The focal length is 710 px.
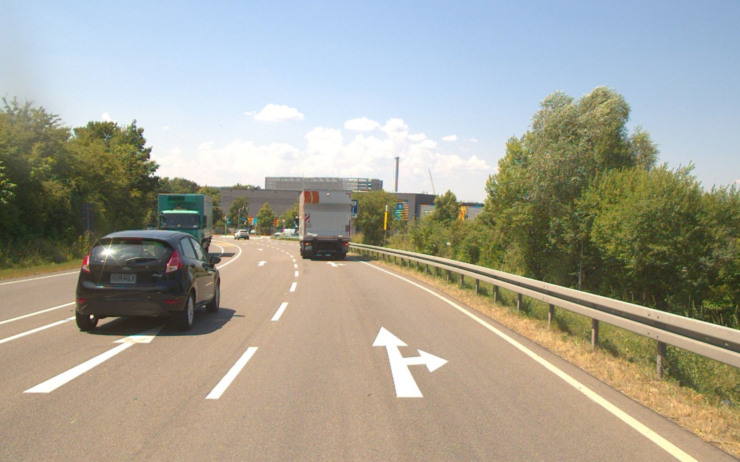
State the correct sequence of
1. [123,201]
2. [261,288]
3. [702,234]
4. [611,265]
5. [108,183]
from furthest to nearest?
[123,201] > [108,183] > [611,265] > [702,234] > [261,288]

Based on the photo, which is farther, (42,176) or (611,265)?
(611,265)

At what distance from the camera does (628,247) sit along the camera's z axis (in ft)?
91.6

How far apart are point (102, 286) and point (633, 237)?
2273cm

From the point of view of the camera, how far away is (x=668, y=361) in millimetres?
7531

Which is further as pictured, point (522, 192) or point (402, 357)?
point (522, 192)

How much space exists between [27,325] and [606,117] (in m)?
31.5

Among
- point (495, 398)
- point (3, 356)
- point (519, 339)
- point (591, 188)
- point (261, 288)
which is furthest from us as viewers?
point (591, 188)

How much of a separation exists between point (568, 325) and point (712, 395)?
4.88m

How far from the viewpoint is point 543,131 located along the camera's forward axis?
38843 mm

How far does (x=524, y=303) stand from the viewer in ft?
45.3

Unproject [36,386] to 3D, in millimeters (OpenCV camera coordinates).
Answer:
(-3287, 1467, 7077)

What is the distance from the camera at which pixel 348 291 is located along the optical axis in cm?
1836

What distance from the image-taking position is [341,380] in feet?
24.2

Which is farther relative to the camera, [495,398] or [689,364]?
[689,364]

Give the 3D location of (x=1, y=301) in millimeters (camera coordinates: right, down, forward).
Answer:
(-7785, 1423, 15186)

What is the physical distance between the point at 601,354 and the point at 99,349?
6.48m

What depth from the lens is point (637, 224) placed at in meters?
29.1

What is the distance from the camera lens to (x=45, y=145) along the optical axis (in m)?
39.0

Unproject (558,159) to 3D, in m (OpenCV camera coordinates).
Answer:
(9.63, -3.46, 36.10)

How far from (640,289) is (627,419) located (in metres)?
28.4

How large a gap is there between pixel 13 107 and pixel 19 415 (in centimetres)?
3901

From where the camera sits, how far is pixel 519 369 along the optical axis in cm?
814
